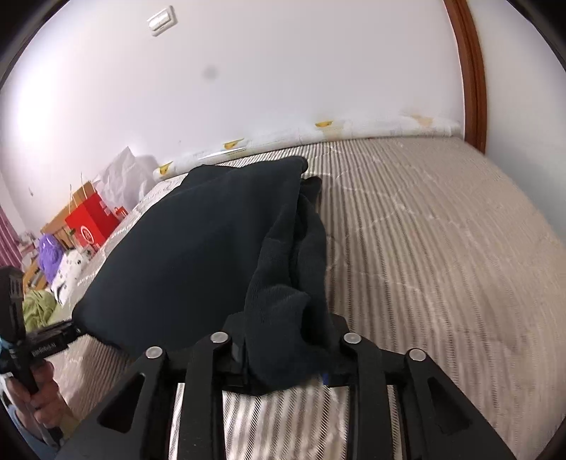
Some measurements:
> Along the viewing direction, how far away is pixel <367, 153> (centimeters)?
Depth: 41.6 centimeters.
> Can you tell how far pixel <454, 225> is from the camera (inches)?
9.0 inches.
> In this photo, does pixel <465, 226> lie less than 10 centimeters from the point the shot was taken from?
no
